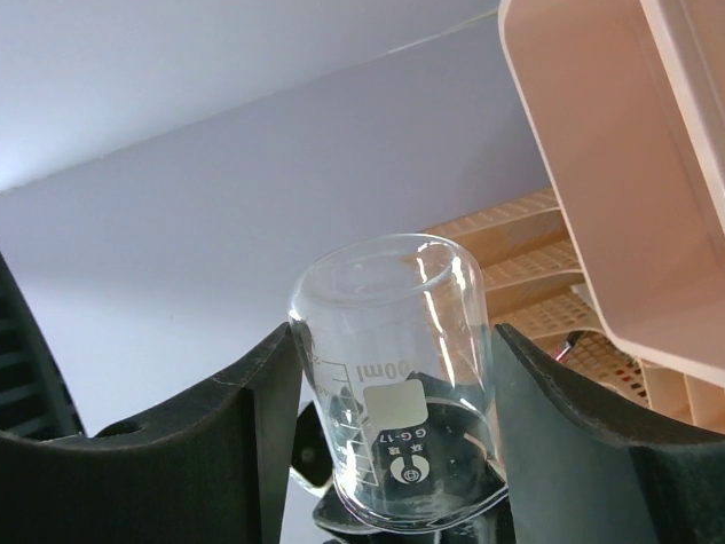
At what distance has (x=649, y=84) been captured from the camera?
38.7cm

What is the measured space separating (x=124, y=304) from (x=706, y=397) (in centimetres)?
84.1

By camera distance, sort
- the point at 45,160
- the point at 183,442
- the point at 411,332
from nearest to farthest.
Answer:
the point at 183,442, the point at 411,332, the point at 45,160

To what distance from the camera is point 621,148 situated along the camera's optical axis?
0.390 meters

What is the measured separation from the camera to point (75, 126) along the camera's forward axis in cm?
71.6

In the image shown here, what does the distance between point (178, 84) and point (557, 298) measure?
0.599 meters

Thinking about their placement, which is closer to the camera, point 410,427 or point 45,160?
point 410,427

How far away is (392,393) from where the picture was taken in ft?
0.413

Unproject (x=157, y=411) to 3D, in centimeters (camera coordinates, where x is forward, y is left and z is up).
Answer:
(8.4, 3.3, -2.3)

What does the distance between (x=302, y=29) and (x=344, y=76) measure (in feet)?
0.579

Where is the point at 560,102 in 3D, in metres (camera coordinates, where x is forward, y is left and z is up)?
(0.397, -0.163, 0.139)

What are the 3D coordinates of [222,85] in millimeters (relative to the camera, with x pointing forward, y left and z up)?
(731, 198, 267)

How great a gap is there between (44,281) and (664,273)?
91.5 cm

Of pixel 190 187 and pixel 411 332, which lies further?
pixel 190 187

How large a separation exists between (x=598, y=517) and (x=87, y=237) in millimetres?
936

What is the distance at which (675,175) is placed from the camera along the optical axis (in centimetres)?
38.4

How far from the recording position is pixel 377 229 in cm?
81.8

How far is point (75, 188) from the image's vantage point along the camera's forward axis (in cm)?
85.4

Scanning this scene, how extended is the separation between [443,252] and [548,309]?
603 mm

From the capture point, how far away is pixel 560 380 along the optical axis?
93 mm

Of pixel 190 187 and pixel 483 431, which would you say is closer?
pixel 483 431

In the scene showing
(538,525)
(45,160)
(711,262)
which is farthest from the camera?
(45,160)

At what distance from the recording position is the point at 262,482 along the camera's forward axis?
9.7 centimetres
